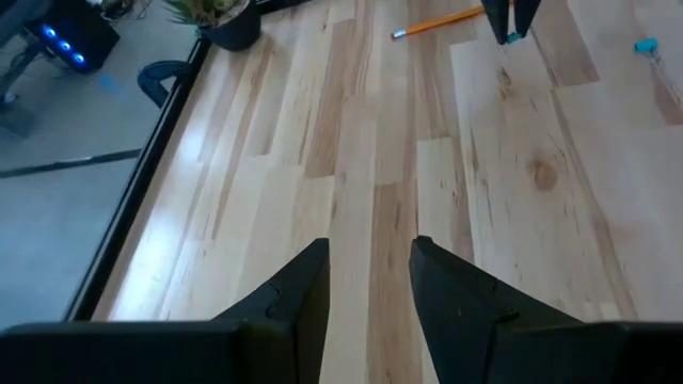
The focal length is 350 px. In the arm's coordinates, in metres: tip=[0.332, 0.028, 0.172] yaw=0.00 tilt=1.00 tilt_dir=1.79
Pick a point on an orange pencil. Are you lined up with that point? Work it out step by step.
Orange pencil: at (439, 21)
Spot straight below the gripper: (442, 357)
Gap right in the image ≈ 0.063 m
Gap up in the image ≈ 0.397 m
Image right, in the arm's axes = (cos(yaw), sin(yaw)) = (cos(0.00), sin(0.00)) = (1.000, 0.000)
Image up, in the arm's axes = (-sin(yaw), cos(yaw)) = (0.000, 1.000)
Move = gap right · image right + gap up · image up = 0.063 · (1.000, 0.000) + 0.397 · (0.000, 1.000) = (0.063, 0.397) m
Goal = tip + move = (0.332, 0.028) + (0.063, 0.397) = (0.395, 0.425) m
Length of the move = √(0.063² + 0.397²) = 0.402 m
Lined up (within 0.02 m)? 0.402 ≥ 0.02, so no
